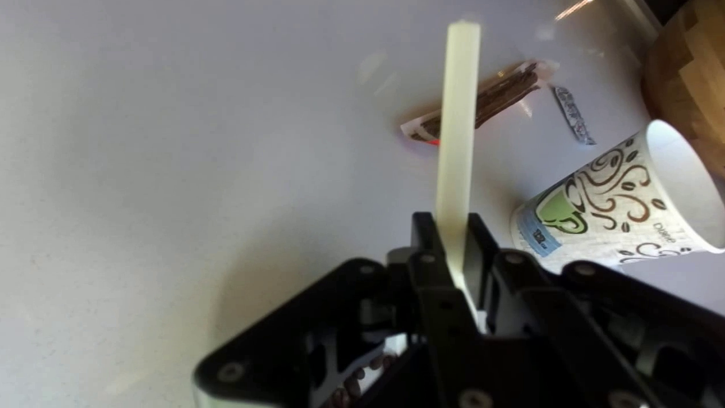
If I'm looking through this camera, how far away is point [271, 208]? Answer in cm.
22.7 centimeters
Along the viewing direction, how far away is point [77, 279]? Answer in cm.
17.0 centimeters
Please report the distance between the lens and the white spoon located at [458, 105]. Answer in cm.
14.8 centimeters
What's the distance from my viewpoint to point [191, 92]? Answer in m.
0.228 meters
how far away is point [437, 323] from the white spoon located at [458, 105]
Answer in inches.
3.3 inches
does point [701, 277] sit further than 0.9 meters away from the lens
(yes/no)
no
